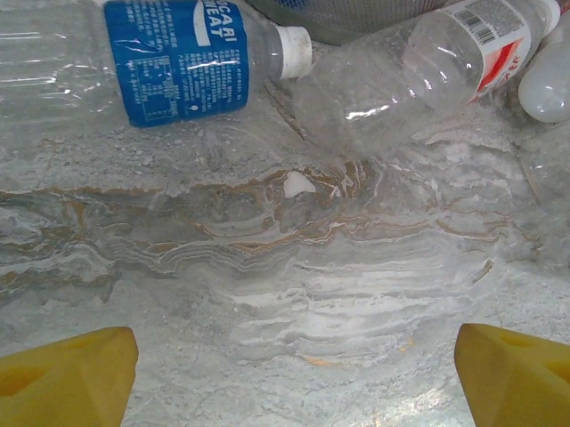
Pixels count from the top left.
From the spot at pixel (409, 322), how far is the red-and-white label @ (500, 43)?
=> 0.189m
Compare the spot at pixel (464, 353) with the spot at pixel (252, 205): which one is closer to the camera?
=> the spot at pixel (464, 353)
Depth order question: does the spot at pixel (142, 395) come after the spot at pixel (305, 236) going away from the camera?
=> no
